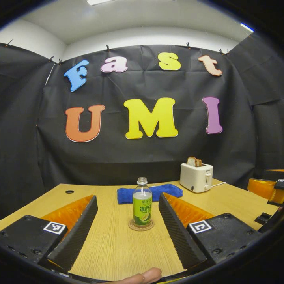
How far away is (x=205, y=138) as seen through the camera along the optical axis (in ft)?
2.572

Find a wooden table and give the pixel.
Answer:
(111, 244)

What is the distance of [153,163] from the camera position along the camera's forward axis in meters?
0.759

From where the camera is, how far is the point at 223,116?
2.508 feet

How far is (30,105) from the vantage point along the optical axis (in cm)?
59.7

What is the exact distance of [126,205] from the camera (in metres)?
0.476

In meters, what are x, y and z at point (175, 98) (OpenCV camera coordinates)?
(0.234, -0.332, 0.788)

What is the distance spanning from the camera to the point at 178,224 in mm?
78

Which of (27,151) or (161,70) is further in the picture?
(161,70)

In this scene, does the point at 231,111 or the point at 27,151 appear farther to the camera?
the point at 231,111

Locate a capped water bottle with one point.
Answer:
(142,201)

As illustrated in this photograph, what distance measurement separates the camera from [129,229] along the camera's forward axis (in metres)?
0.303

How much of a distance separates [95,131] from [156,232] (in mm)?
690

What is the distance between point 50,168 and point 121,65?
1038 mm

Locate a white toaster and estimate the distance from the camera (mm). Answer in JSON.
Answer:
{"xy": [196, 176], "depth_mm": 565}

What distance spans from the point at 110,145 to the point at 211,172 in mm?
598

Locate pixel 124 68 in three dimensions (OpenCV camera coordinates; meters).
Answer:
(-0.119, -0.650, 0.801)

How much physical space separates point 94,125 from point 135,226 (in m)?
0.669

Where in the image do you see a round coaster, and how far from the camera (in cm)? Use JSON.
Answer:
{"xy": [140, 226], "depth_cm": 30.8}

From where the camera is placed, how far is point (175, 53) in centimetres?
80.4
